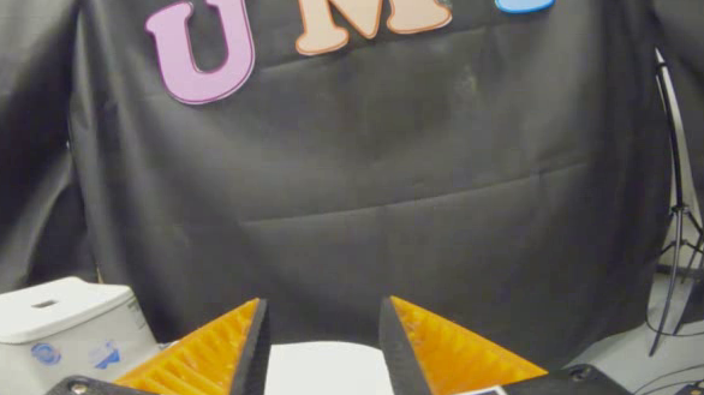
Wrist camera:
<question>Depth of pixel (473, 57) from the viewer?</question>
<answer>687 mm</answer>
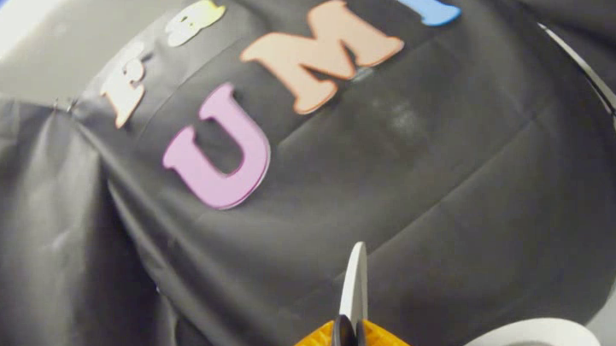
<question>Depth of pixel (288, 304) from the viewer?</question>
<answer>546 mm</answer>
